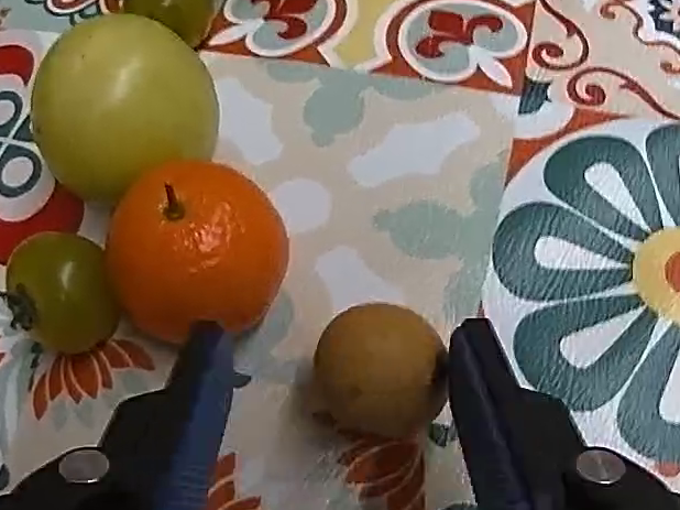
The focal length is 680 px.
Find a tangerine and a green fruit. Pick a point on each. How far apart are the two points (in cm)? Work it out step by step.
Tangerine: at (198, 240), depth ≈ 13.0 cm
Green fruit: at (124, 100), depth ≈ 14.8 cm
Gap across the image ≈ 3.6 cm
Depth gap = 14.8 - 13.0 = 1.8 cm
Straight-line distance = sqrt(gap across the image^2 + depth gap^2) = sqrt(3.6^2 + 1.8^2) = 4.0 cm
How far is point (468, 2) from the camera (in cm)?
20.3
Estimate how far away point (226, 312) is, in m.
0.13
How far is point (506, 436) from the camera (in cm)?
8.4
